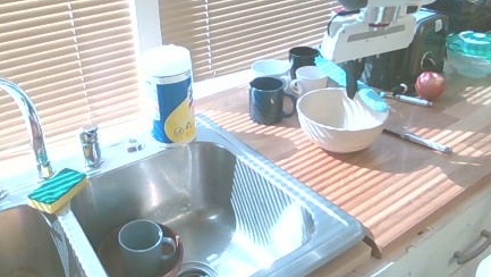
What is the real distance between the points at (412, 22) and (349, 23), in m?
0.146
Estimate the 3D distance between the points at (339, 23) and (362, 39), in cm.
6.3
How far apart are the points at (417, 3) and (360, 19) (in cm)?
12.0
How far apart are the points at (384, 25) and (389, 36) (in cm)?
4.7
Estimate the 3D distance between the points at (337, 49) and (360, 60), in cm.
7.7
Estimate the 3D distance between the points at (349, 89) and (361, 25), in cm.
14.8
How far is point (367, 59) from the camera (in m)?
0.864
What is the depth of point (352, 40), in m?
0.807
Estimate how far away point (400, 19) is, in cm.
81.6
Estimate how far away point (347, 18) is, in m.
0.798
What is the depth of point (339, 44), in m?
0.799
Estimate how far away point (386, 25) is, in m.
0.805
